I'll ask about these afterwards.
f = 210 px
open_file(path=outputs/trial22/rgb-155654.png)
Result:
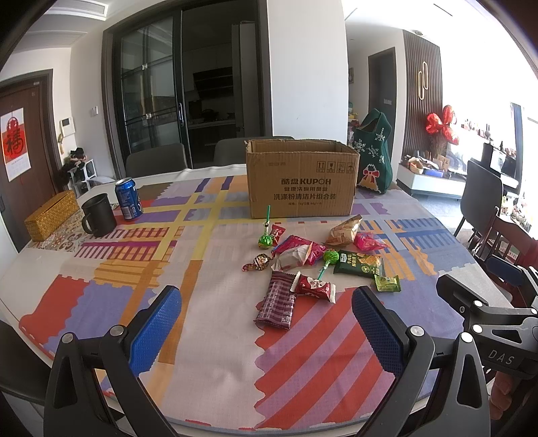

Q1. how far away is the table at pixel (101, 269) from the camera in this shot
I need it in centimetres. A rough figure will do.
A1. 33

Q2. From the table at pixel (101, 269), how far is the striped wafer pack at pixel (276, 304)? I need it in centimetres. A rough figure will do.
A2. 37

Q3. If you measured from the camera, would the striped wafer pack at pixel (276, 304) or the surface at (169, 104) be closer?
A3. striped wafer pack at pixel (276, 304)

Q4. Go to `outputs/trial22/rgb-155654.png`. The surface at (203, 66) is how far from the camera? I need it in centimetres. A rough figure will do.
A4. 258

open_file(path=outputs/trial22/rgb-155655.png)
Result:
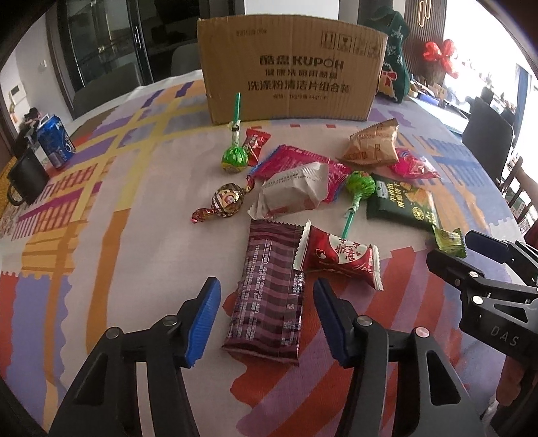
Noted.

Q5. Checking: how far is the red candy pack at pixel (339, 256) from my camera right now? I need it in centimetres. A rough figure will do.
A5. 12

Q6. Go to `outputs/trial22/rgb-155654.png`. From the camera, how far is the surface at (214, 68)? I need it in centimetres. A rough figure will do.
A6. 266

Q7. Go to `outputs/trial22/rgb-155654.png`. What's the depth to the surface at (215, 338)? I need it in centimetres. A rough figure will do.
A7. 23

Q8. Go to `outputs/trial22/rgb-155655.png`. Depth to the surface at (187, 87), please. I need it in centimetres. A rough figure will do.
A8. 39

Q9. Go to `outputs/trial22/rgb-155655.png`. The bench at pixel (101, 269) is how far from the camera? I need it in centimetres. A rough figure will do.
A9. 14

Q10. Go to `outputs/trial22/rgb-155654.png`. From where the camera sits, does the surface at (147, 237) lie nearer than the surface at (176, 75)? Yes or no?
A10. Yes.

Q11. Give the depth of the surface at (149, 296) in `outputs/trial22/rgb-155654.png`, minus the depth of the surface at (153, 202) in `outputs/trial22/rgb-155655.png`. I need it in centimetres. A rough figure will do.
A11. 10

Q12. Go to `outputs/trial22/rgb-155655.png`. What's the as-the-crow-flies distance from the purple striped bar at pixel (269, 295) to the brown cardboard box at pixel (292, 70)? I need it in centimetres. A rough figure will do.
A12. 24

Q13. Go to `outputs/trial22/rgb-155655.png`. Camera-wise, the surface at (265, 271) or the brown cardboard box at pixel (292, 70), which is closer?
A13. surface at (265, 271)

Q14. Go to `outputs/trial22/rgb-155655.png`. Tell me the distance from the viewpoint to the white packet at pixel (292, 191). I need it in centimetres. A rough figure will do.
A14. 14

